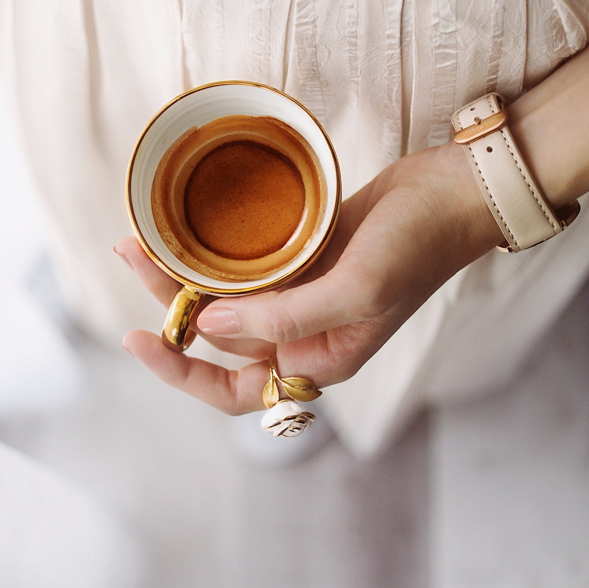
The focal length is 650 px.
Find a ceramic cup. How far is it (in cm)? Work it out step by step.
Position in the image: (157, 147)
Opposite edges: (171, 347), (256, 83)
Apparent span = sqrt((256 - 171)^2 + (347 - 83)^2) = 277 px
Physical span ≈ 8.3 cm
Depth = focal length * physical span / apparent span = 650 * 8.3 / 277 = 19.5 cm
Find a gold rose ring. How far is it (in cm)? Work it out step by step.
Position in the image: (288, 407)
Opposite edges: (275, 355), (288, 436)
Apparent span = sqrt((288 - 275)^2 + (436 - 355)^2) = 82 px
Physical span ≈ 2.7 cm
Depth = focal length * physical span / apparent span = 650 * 2.7 / 82 = 21.4 cm
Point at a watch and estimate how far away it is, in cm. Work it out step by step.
Position in the image: (507, 176)
Opposite edges: (468, 104), (541, 242)
Apparent span = sqrt((541 - 468)^2 + (242 - 104)^2) = 156 px
Physical span ≈ 4.6 cm
Depth = focal length * physical span / apparent span = 650 * 4.6 / 156 = 19.2 cm
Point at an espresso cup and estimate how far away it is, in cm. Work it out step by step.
Position in the image: (195, 230)
Opposite edges: (171, 347), (270, 88)
Apparent span = sqrt((270 - 171)^2 + (347 - 88)^2) = 277 px
Physical span ≈ 8.8 cm
Depth = focal length * physical span / apparent span = 650 * 8.8 / 277 = 20.6 cm
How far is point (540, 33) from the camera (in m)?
0.184
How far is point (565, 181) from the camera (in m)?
0.193
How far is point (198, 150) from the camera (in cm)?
21.5
